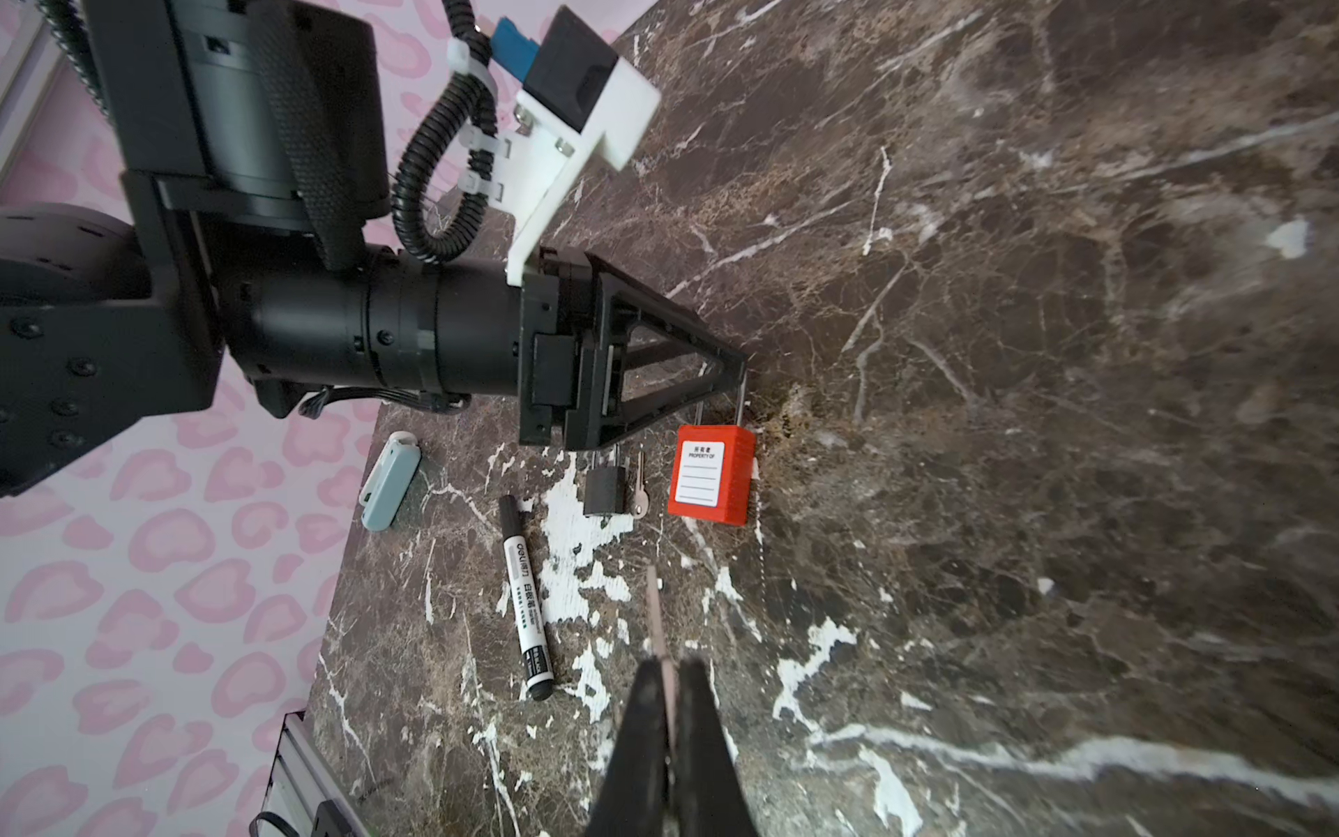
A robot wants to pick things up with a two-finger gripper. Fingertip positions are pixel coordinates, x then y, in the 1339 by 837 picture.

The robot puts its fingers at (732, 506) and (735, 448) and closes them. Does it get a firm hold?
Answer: No

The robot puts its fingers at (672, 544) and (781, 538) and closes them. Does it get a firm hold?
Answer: No

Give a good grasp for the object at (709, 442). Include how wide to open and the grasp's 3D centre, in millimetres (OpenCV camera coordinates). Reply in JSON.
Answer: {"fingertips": [[674, 445], [778, 508]], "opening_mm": 77, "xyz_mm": [29, 27, 250]}

